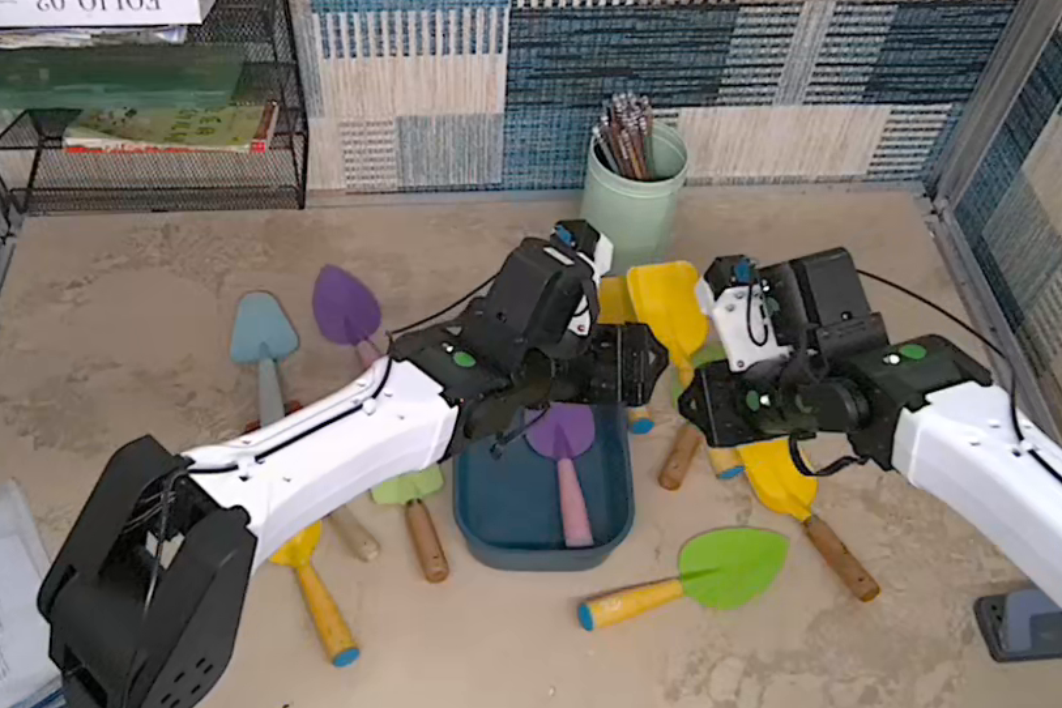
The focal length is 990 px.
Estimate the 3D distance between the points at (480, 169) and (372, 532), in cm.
50.2
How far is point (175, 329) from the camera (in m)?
1.118
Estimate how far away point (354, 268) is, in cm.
116.9
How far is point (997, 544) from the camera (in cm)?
54.1
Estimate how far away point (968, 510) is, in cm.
55.5
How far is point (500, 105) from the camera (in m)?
1.176
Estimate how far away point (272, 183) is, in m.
1.098
